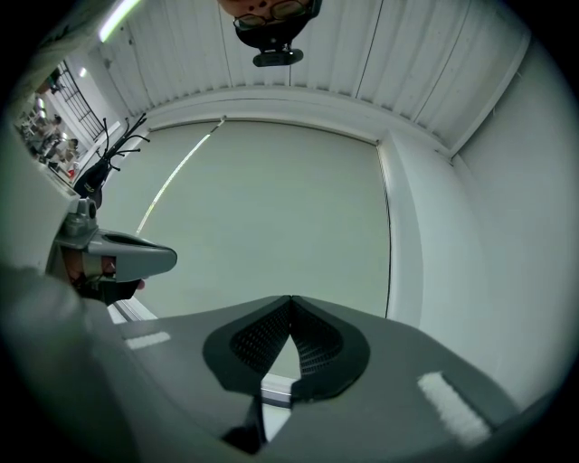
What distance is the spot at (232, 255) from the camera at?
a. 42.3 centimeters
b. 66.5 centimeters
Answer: b
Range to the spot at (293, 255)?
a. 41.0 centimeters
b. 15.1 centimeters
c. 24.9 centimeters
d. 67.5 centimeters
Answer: d
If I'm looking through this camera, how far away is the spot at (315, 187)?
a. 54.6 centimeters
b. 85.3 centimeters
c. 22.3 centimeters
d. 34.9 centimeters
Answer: b
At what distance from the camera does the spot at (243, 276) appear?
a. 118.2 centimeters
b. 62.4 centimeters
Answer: b
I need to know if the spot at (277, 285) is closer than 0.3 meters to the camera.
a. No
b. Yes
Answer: a
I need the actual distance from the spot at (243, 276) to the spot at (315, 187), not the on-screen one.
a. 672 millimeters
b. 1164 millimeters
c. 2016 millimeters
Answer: a
